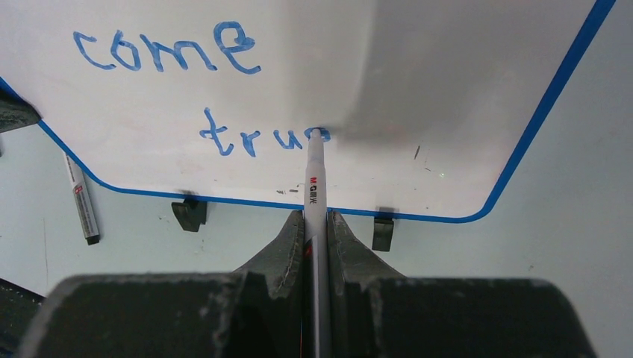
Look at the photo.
**Could you estimate how far the point at x=340, y=183 is from the camera?**
8.3 inches

**dist the point at x=481, y=69 to the point at x=248, y=125?**
4.8 inches

**how far between the point at x=136, y=182 and the point at x=340, y=183**
6.4 inches

**Is the point at x=490, y=36 farther from the camera than the point at x=318, y=328, or is it the other way around?**
The point at x=490, y=36

**Report the depth value at the point at x=248, y=125.**
7.3 inches

